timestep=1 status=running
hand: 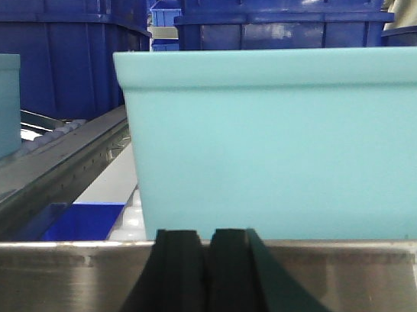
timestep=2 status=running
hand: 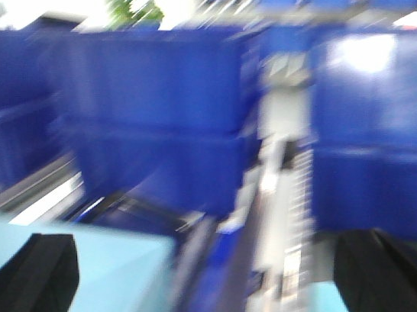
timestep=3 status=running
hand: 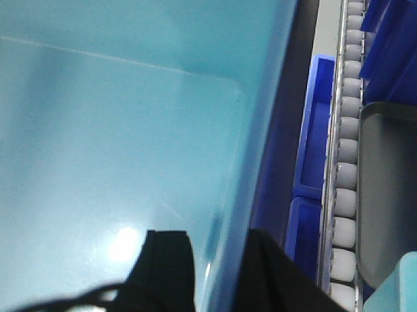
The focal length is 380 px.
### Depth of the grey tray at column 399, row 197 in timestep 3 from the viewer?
about 440mm

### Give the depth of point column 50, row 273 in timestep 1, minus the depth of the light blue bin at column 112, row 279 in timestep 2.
-257mm

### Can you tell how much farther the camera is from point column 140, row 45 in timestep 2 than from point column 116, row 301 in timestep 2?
about 139mm

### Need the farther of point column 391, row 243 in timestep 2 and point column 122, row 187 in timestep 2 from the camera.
point column 122, row 187 in timestep 2

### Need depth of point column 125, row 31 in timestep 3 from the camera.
about 234mm

